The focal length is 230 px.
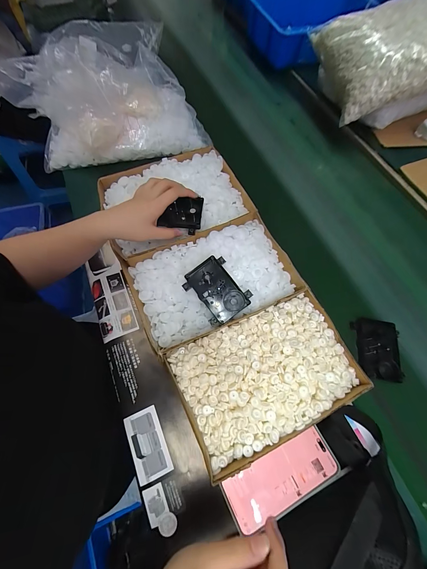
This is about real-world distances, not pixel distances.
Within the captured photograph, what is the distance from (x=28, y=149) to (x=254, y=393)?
1.153 m

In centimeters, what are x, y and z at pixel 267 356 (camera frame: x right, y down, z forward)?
(8.1, 10.8, 35.0)

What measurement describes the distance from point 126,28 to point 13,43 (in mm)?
542

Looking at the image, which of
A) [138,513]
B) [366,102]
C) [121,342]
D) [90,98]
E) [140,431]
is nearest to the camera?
[140,431]

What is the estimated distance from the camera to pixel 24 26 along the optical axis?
2.263ft

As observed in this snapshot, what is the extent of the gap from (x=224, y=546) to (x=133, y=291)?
32.7 cm

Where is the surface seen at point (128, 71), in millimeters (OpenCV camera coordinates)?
(-194, -485, 530)

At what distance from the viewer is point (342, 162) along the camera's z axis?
64.7cm

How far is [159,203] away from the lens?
370mm

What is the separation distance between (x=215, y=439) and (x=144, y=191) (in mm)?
379

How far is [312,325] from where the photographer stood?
366 millimetres

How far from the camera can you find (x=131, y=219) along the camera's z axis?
0.366 m

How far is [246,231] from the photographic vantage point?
437 mm

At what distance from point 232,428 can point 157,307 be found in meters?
0.211

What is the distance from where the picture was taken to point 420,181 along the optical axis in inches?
22.20

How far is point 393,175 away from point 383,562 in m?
0.664

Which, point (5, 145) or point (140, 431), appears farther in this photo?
point (5, 145)

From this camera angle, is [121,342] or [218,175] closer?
[121,342]

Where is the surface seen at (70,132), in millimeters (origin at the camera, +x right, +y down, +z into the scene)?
(-300, -320, 489)

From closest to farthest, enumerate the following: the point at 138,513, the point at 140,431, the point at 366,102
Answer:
the point at 140,431 < the point at 366,102 < the point at 138,513

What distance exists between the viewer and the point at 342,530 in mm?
248

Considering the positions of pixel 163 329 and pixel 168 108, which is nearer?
pixel 163 329

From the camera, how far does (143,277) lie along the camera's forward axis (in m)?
0.401
